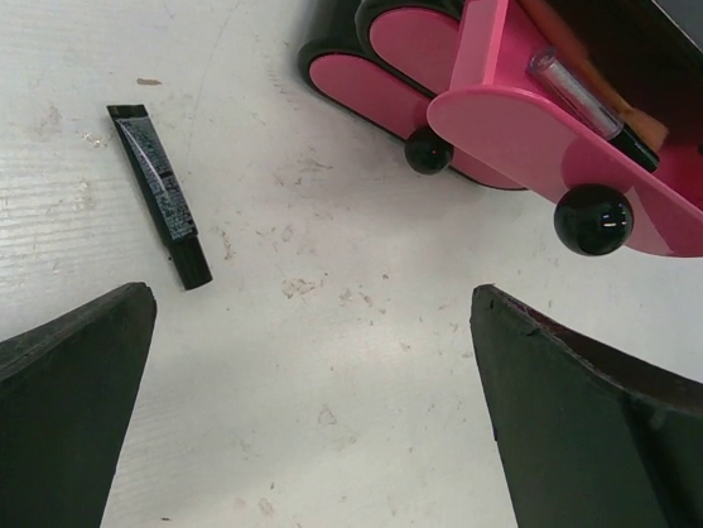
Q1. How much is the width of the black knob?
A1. 30 mm

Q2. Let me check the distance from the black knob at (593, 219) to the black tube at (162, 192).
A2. 195 mm

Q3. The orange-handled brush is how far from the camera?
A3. 246 mm

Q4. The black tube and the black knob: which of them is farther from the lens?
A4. the black tube

